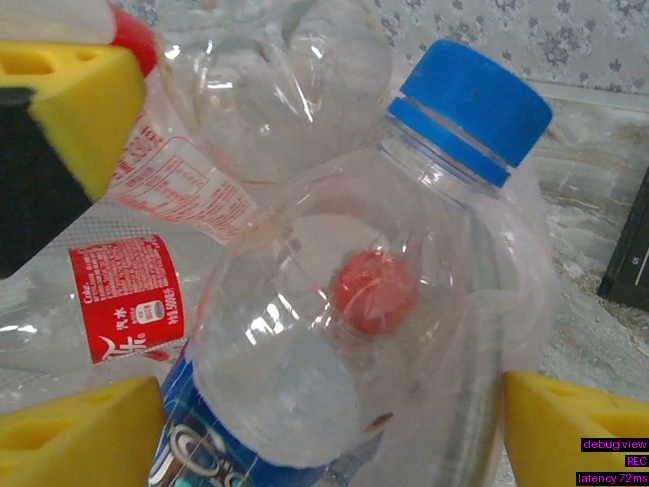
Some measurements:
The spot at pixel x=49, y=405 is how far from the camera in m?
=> 0.076 m
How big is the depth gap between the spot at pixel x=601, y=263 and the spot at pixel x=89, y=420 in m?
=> 0.279 m
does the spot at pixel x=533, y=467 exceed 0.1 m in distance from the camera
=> no
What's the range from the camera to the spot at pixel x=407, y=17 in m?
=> 0.522 m
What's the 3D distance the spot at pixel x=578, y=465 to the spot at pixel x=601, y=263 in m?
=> 0.349 m
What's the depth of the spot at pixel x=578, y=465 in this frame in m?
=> 0.065 m
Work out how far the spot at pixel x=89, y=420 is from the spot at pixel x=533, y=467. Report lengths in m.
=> 0.085 m
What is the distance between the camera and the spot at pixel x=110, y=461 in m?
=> 0.073 m
